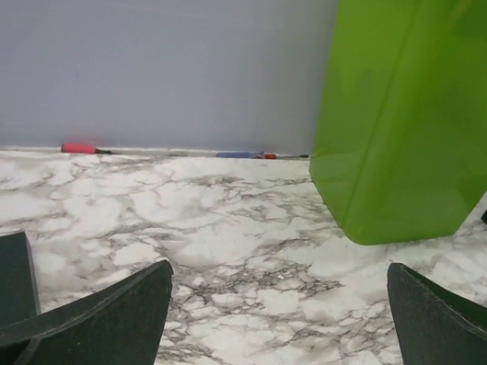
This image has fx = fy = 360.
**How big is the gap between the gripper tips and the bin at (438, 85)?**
355 millimetres.

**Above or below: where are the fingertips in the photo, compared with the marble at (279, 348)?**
Above.

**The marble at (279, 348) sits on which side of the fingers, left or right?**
Left.

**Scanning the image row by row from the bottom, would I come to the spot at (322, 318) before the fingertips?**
Yes.

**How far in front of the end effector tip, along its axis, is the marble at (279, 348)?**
80 millimetres.

